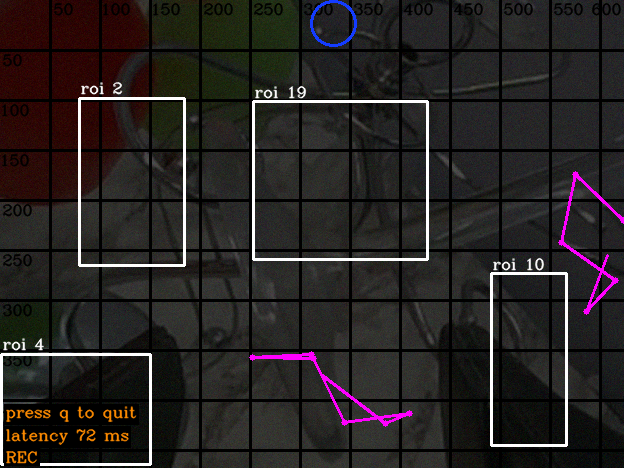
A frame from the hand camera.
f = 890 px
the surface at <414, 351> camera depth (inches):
29.1
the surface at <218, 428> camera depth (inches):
23.7
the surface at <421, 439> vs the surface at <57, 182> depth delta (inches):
12.3
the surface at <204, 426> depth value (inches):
23.5
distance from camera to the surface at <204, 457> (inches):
23.0
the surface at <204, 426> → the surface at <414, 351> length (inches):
8.5
